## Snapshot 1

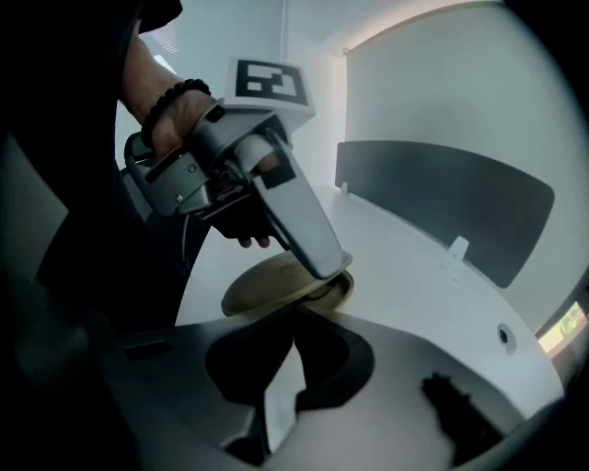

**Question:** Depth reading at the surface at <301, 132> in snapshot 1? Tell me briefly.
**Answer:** Looks like 30.1 in.

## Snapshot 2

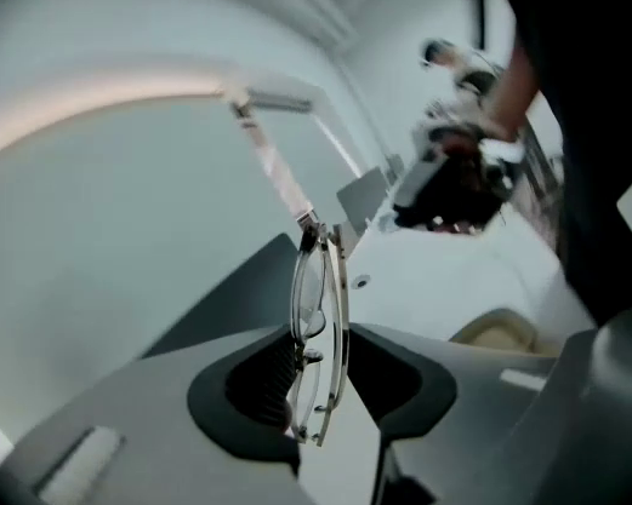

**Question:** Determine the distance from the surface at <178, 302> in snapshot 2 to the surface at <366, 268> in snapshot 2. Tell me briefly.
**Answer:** Somewhere around 22.6 in.

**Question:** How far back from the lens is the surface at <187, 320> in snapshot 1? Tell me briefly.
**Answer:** About 5.6 in.

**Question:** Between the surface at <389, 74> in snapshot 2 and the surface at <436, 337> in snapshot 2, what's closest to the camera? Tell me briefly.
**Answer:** The surface at <436, 337> in snapshot 2 sits closer.

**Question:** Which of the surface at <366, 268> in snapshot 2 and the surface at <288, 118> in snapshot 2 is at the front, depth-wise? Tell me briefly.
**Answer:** Should be the surface at <366, 268> in snapshot 2.

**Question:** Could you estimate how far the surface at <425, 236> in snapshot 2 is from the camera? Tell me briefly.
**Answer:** Depth: 21.9 in.

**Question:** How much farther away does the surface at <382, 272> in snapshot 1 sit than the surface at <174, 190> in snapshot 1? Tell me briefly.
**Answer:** I'd say 5.0 in.

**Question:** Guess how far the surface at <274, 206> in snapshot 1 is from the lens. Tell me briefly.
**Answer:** It's 4.2 in away.

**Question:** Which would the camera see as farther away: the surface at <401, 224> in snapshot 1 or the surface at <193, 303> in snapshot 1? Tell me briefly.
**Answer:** The surface at <401, 224> in snapshot 1 sits farther back.

